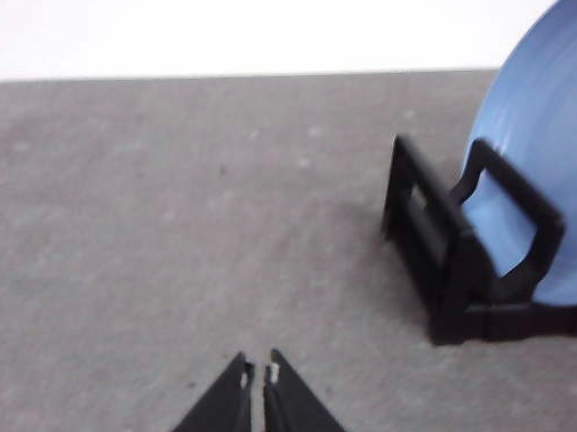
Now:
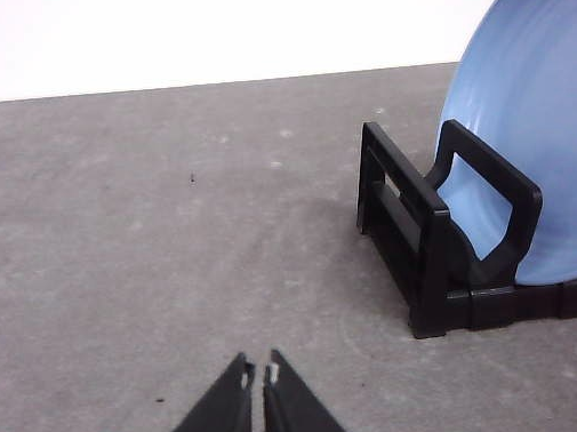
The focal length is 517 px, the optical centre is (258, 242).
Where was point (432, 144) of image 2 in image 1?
[460, 154]
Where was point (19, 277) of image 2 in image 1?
[59, 258]
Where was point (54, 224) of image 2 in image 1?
[91, 208]
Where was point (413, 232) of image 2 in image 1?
[437, 244]
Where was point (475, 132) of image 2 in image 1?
[503, 152]
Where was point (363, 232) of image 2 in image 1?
[388, 238]
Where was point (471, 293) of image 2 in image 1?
[489, 307]
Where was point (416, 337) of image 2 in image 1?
[434, 344]
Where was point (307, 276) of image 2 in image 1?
[332, 277]
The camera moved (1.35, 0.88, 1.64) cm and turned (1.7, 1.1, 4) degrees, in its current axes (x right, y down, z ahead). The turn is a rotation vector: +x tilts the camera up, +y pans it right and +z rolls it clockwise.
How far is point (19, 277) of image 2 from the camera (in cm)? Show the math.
Match in image 1: (59, 258)
Lens distortion: small
Without the rotation = (59, 258) rotated by (-1.7, -1.1, -4) degrees = (49, 288)
Disparity in x = 49 - 19 = 30 px
Pixels from centre = 49 - 258 = -209 px
Depth = (focal length * move right - pixels from centre * move ahead) / disparity = (517 * 1.35 - (-209) * 1.64) / 30 = (697.95 - (-342.76)) / 30 = 1040.71 / 30 = 34.7 cm
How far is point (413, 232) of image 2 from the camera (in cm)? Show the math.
Match in image 1: (437, 244)
Lens distortion: small
Without the rotation = (437, 244) rotated by (-1.7, -1.1, -4) degrees = (426, 247)
Disparity in y = 247 - 232 = 15 px
Pixels from centre = 247 - 242 = 5 px
Depth = (focal length * move down - pixels from centre * move ahead) / disparity = (517 * 0.88 - 5 * 1.64) / 15 = (454.96 - 8.2) / 15 = 446.76 / 15 = 29.8 cm
